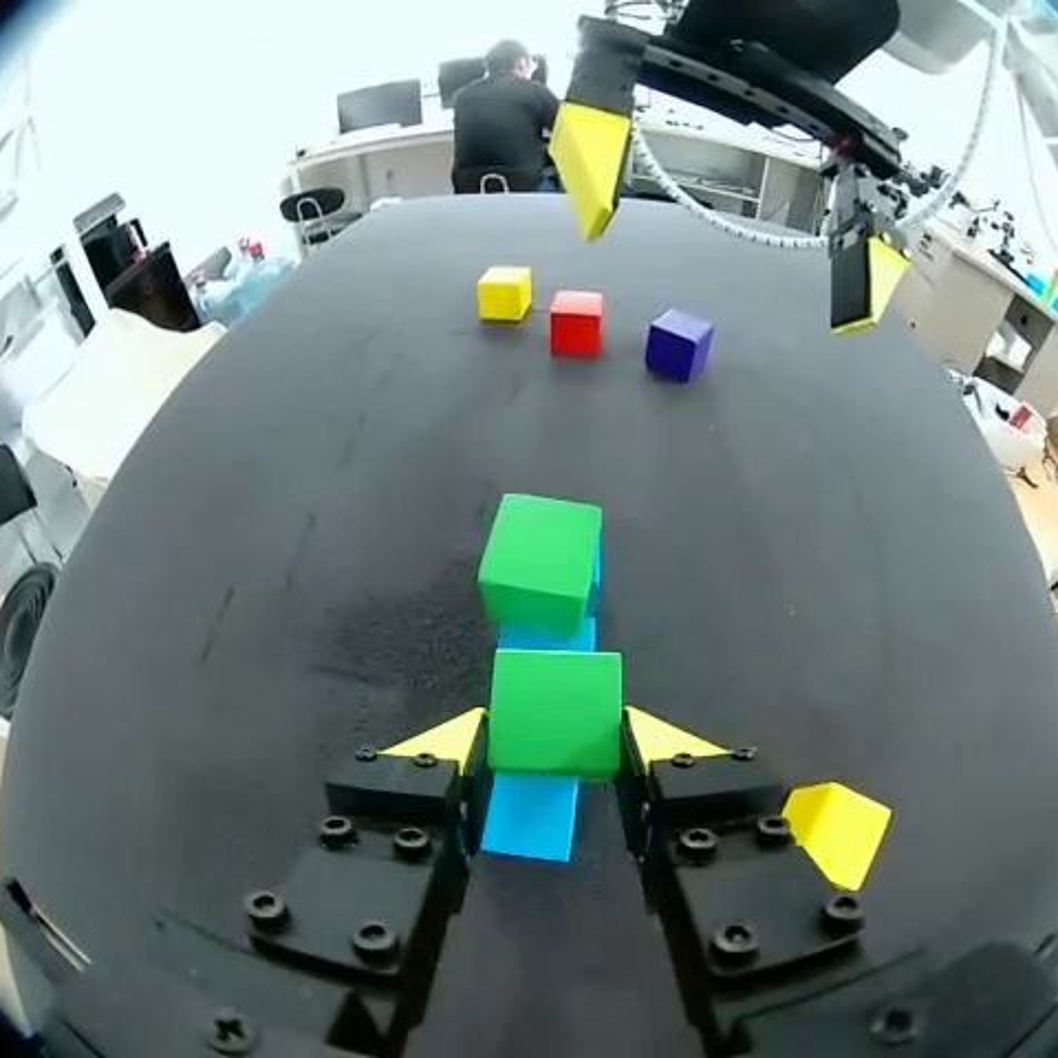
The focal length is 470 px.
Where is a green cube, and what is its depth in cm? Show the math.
Position in the image: (558, 699)
Edges: (490, 709), (620, 716)
Apparent size = sqrt((620 - 490)**2 + (716 - 709)**2) = 130 px
Real size ~ 3.0 cm
Distance from the camera = focal length * real size / apparent size = 470 * 3.0 / 130 = 10.8 cm
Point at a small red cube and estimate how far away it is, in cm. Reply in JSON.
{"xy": [578, 309], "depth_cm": 25.4}
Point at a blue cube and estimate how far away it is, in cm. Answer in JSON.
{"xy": [679, 340], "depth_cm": 24.3}
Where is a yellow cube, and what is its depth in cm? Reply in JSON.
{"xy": [503, 287], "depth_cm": 28.0}
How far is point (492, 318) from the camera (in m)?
0.303
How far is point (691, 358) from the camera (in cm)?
24.8
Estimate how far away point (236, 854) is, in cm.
11.8
